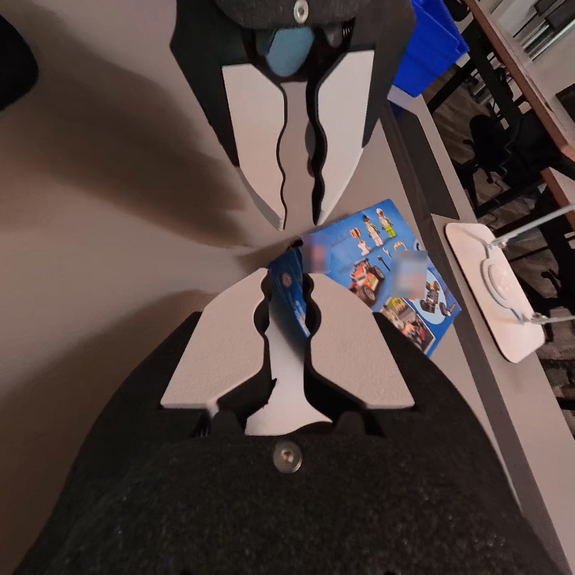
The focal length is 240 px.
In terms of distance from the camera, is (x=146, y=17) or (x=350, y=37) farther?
(x=146, y=17)

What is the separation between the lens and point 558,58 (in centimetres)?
319.2

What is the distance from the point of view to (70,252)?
0.15 m

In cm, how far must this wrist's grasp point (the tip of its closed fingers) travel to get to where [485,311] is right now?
35.8

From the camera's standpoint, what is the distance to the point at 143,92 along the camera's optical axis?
0.22 meters

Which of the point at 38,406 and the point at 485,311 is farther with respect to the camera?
the point at 485,311

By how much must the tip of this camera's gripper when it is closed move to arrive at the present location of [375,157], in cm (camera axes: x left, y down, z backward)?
(-13.3, -19.0, -22.4)

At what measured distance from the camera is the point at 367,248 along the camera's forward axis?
0.720 feet

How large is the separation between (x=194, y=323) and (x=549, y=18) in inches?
216.93

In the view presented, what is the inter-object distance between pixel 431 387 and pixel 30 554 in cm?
9.0

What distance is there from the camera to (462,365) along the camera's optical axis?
292mm

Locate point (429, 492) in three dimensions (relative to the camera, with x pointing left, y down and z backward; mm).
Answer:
(-26, 38, -45)

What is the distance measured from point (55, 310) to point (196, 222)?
0.354 feet

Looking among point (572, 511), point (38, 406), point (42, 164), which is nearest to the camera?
point (38, 406)

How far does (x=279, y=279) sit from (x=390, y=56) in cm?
13.9

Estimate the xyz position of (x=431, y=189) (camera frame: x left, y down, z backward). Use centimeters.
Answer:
(-25.0, -17.0, -41.8)

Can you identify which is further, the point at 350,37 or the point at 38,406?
the point at 38,406

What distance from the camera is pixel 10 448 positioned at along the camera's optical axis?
11.6 centimetres

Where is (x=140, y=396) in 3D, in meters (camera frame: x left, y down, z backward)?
(0.039, 0.029, -0.065)

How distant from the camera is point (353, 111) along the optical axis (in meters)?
0.12

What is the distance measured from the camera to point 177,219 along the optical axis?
19.3cm

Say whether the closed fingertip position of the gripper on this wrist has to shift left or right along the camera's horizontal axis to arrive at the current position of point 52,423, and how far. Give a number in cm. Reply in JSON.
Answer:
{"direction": "left", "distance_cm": 12.2}

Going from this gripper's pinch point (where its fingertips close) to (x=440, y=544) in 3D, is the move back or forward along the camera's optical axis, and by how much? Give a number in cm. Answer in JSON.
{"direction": "back", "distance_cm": 10.5}

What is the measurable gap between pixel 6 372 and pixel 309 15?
215mm

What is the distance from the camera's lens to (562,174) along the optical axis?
122.0 centimetres

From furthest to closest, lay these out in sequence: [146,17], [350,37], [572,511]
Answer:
[572,511] → [146,17] → [350,37]

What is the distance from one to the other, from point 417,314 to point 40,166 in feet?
1.00
